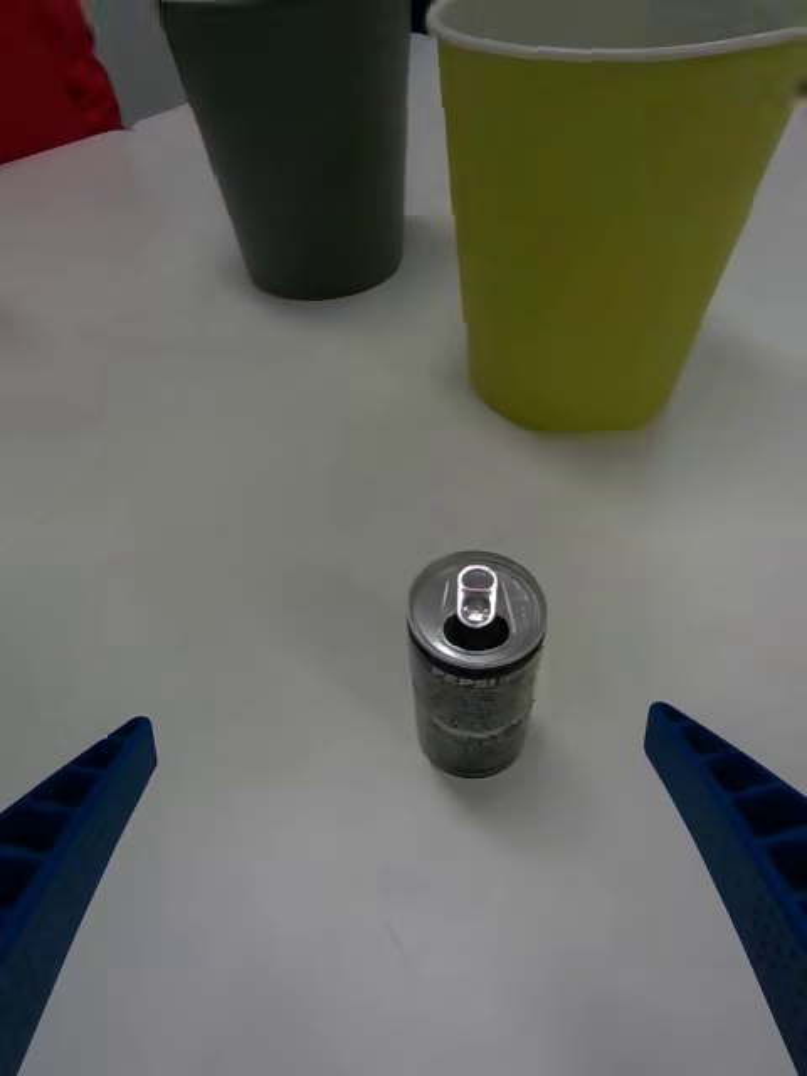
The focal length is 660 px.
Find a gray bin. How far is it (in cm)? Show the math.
Pixel: (311, 150)
Edge pixels: (205, 150), (406, 150)
Size in the image = 406 - 205 = 201 px
Real size ≈ 16.9 cm
Depth = focal length · real size / size in the image = 660 · 16.9 / 201 = 55.5 cm
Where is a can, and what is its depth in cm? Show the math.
Pixel: (476, 675)
Edge pixels: (409, 664), (538, 664)
Size in the image = 538 - 409 = 129 px
Real size ≈ 4.9 cm
Depth = focal length · real size / size in the image = 660 · 4.9 / 129 = 25.1 cm
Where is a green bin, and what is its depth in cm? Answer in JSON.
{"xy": [607, 253], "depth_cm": 35.2}
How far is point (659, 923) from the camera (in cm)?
25.4
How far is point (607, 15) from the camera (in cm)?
42.0
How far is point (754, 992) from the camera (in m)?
0.24
